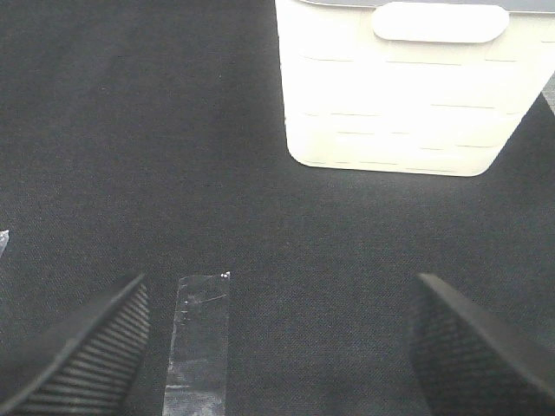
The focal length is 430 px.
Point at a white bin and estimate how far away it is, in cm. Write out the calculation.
Location: (400, 94)
Endpoints: (282, 88), (543, 88)
Apparent size = 543 - 282 = 261 px
Physical size ≈ 19.9 cm
Depth = focal length · physical size / apparent size = 430 · 19.9 / 261 = 32.8 cm
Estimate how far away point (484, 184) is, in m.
0.428
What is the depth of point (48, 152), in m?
0.445
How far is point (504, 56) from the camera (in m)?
0.308
